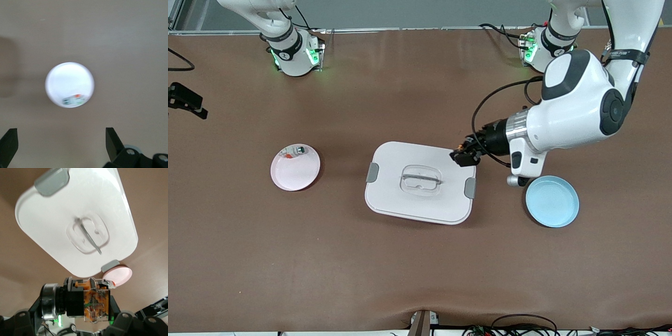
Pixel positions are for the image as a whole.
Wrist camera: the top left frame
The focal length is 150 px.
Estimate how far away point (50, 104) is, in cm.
63.7
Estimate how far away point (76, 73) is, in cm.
60.0
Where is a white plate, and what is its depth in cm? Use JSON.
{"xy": [70, 83], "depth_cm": 60.9}
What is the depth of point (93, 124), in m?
0.631
